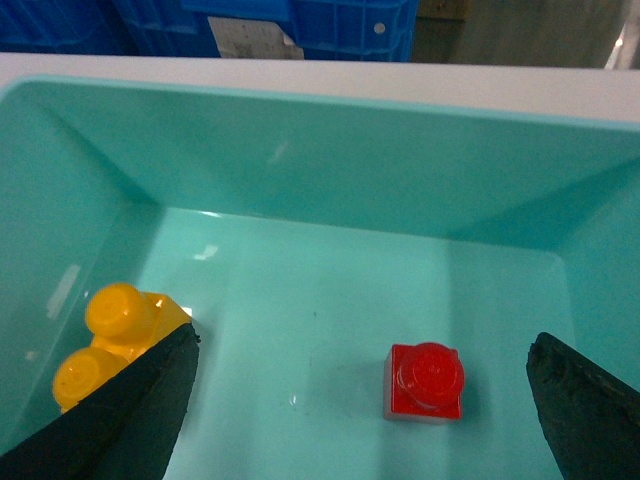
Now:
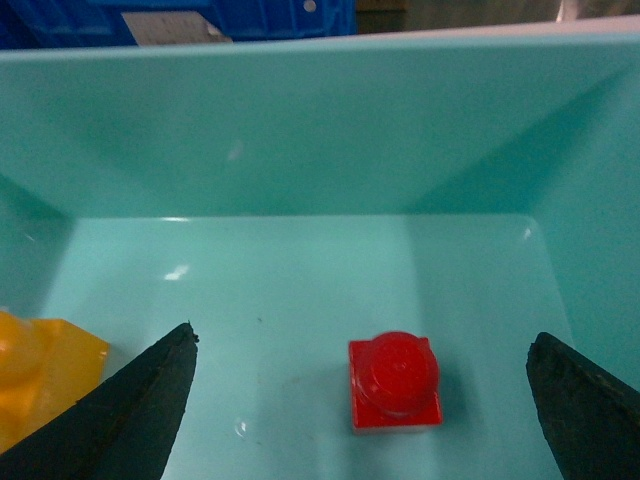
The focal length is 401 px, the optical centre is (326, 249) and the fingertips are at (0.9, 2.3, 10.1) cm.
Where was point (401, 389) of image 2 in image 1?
[434, 388]
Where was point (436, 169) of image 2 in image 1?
[479, 208]
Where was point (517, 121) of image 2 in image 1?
[555, 181]
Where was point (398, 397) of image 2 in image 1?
[430, 394]
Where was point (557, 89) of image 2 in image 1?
[593, 161]
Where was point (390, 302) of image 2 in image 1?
[427, 314]
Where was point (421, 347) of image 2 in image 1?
[452, 357]
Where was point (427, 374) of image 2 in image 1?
[455, 379]
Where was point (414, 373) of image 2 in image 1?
[445, 377]
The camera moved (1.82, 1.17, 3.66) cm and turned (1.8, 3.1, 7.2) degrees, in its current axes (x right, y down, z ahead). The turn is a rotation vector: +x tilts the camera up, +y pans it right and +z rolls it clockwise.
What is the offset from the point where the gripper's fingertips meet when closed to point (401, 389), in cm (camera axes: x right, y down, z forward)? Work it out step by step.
Match in image 1: (434, 388)
Lens distortion: small
Corrected for the turn = (434, 388) rotated by (-1.8, -3.1, -7.2) degrees = (429, 387)
Parallax in x = 429 − 401 = 28 px
Pixels from centre = 429 − 326 = 103 px
Depth = (focal length × move right − pixels from centre × move ahead) ÷ parallax = (401 × 1.82 − 103 × 3.66) ÷ 28 = (729.82 − 376.98) ÷ 28 = 352.84 ÷ 28 = 12.6 cm
Right of the camera = (x − centre x) × depth ÷ focal length = (401 − 326) × 12.6 ÷ 401 = 2.4 cm
Down from the camera = (y − centre y) × depth ÷ focal length = (389 − 249) × 12.6 ÷ 401 = 4.4 cm
From the fingertips = (right, down, depth) − fingertips = (2.4, 4.4, 12.6) − (0.9, 2.3, 10.1) = (1.5, 2.1, 2.5) cm
If I closed now, would that point be between the fingertips? no
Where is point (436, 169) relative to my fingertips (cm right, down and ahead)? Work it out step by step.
Match in image 1: (479, 208)
Lens distortion: small
Corrected for the turn = (479, 208) rotated by (-1.8, -3.1, -7.2) degrees = (449, 204)
Parallax in y = 204 − 169 = 35 px
Pixels from centre = 204 − 249 = -45 px
Depth = (focal length × move down − pixels from centre × move ahead) ÷ parallax = (401 × 1.17 − (-45) × 3.66) ÷ 35 = (469.17 − (-164.7)) ÷ 35 = 633.87 ÷ 35 = 18.1 cm
Right of the camera = (x − centre x) × depth ÷ focal length = (436 − 326) × 18.1 ÷ 401 = 5.0 cm
Down from the camera = (y − centre y) × depth ÷ focal length = (169 − 249) × 18.1 ÷ 401 = -3.6 cm
From the fingertips = (right, down, depth) − fingertips = (5.0, -3.6, 18.1) − (0.9, 2.3, 10.1) = (4.1, -5.9, 8.0) cm
If I closed now, would that point be between the fingertips? no
